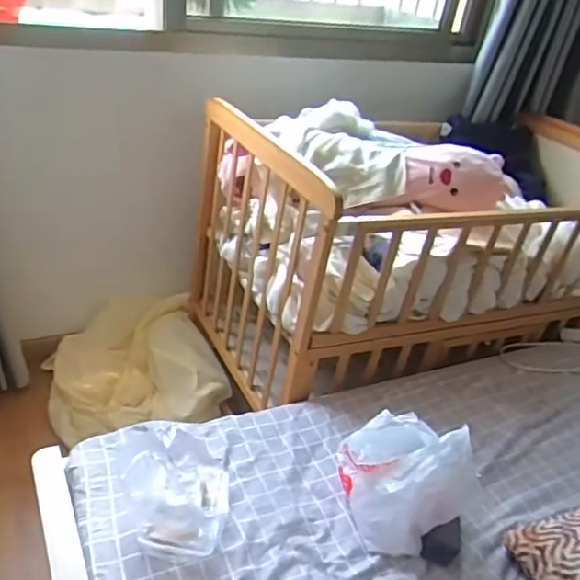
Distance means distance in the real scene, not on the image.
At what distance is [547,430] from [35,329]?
1.475 meters

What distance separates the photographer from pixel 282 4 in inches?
89.69

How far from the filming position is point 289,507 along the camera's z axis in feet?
3.235

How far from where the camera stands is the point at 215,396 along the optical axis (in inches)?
67.35

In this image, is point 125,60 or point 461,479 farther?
point 125,60

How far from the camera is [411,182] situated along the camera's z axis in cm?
137.8

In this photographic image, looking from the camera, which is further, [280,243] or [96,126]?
[96,126]

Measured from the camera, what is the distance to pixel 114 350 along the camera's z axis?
1.783 metres

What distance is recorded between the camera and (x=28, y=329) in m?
1.740

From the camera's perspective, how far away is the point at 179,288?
6.272 ft

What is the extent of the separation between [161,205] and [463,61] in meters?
1.067

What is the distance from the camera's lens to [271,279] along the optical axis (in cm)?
133.4

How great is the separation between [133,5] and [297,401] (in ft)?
5.198

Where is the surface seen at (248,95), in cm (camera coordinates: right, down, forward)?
(-12.4, -56.7, 170.0)

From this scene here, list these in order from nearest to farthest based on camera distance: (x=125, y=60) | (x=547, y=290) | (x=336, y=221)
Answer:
(x=336, y=221)
(x=547, y=290)
(x=125, y=60)

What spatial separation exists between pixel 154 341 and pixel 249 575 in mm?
975

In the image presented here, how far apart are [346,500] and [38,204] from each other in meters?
1.364

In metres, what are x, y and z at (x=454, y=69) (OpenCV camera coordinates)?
(0.512, -0.688, 1.876)

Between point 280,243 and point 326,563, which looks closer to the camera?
point 326,563

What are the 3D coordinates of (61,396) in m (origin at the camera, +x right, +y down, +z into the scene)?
(-0.704, 0.328, 1.684)

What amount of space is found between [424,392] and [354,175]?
0.536m

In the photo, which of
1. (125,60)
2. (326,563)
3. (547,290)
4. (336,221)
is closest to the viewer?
(326,563)

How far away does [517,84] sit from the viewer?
6.286 feet
